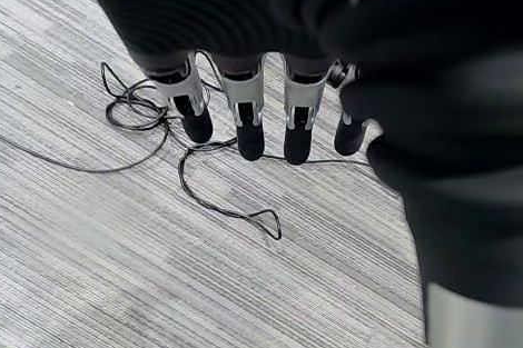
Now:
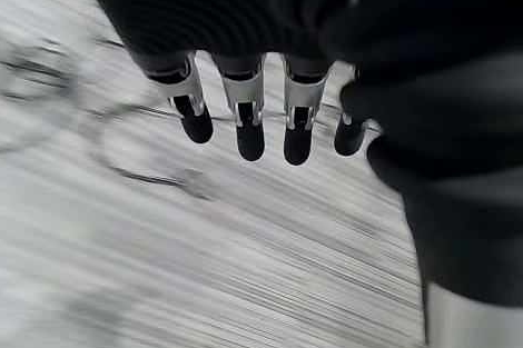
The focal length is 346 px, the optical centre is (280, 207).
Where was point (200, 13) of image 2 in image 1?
on the gripper
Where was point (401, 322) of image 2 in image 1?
out of view
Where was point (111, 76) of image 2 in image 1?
hidden
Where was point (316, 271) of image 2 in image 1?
[382, 330]
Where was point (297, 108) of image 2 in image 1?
on the gripper
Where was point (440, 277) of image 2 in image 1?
on the gripper
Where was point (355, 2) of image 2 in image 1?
on the gripper
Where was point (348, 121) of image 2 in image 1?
on the gripper
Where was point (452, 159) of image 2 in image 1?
on the gripper
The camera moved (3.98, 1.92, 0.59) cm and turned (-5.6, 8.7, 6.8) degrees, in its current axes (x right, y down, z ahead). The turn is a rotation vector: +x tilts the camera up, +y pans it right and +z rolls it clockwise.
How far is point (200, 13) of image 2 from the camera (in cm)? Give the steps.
Same point in image 1: it moves with the camera, so can't triangulate
Depth by eye ≈ 7.2 cm
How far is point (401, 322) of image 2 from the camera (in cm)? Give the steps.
Same point in image 1: out of view, so can't triangulate
Depth by eye ≈ 75.6 cm
